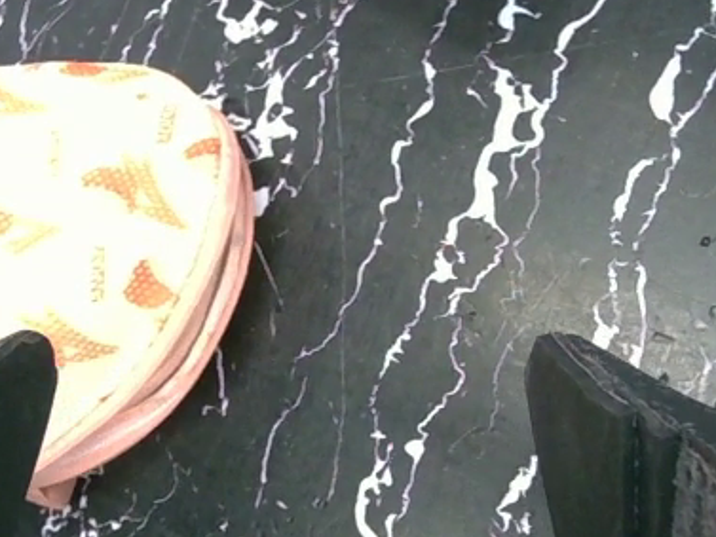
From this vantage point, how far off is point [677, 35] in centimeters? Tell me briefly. Around 31.8 cm.
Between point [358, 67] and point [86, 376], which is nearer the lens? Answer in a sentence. Point [86, 376] is the nearer one.
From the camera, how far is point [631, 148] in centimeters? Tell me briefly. Estimated at 31.5 cm.
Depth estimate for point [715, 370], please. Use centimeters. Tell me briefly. Approximately 29.3 cm.
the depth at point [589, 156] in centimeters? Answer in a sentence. The camera is 31.8 cm from point [589, 156].
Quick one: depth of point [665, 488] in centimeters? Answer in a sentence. Point [665, 488] sits about 9.5 cm away.
